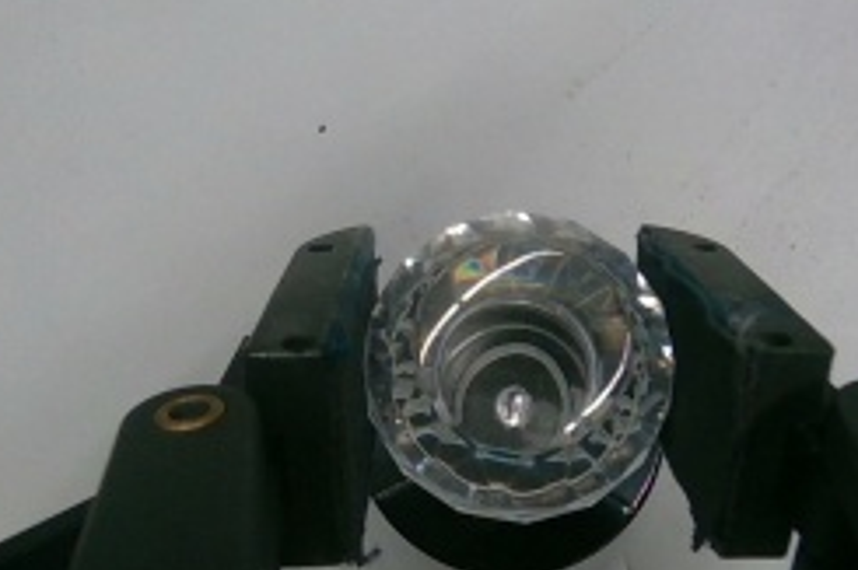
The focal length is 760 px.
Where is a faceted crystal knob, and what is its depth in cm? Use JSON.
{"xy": [520, 344], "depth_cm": 9.7}
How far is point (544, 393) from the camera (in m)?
0.095
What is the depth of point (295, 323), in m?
0.085
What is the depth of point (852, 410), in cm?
7.6
